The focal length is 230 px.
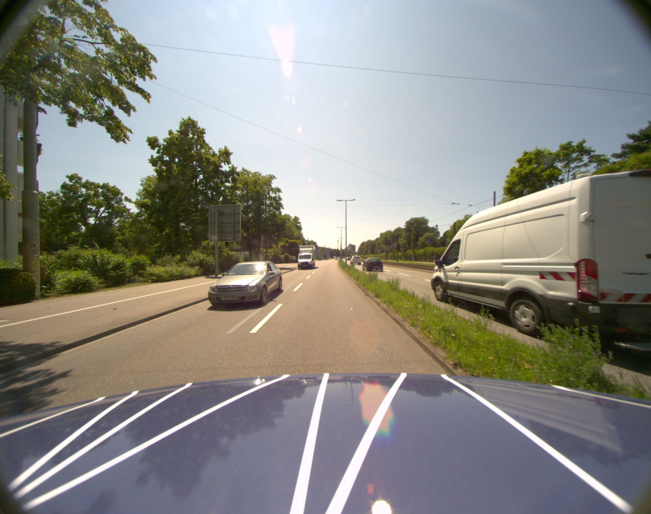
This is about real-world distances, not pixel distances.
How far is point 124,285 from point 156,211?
51.1 feet

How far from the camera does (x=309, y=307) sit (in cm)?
759

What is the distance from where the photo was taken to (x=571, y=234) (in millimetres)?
3450

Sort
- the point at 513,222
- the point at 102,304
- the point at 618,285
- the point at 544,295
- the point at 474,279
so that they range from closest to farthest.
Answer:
the point at 618,285 → the point at 544,295 → the point at 513,222 → the point at 474,279 → the point at 102,304

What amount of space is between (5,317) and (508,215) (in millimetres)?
12605

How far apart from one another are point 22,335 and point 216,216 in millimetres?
14618

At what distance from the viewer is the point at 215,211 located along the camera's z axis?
60.0 ft

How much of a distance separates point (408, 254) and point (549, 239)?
227ft

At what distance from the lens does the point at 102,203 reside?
34.6 meters

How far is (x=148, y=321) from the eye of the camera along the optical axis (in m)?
6.00

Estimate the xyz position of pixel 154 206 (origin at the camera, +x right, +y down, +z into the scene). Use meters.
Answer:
(-18.49, -5.67, 24.57)

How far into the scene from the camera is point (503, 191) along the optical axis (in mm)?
27202

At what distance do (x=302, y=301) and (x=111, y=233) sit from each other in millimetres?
44284

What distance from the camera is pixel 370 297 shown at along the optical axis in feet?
26.7

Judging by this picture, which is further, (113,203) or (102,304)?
(113,203)

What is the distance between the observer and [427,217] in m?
74.1

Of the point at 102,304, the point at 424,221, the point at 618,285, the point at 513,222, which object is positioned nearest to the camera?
the point at 618,285

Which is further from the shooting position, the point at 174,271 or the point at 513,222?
the point at 174,271

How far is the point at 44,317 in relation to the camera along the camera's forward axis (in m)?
6.17

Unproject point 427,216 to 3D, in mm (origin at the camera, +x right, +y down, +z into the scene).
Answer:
(32563, -13951, 74091)

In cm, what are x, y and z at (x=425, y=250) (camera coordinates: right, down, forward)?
(2419, -229, 5596)

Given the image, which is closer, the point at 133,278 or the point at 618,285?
the point at 618,285

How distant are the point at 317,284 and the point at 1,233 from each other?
14.4 meters
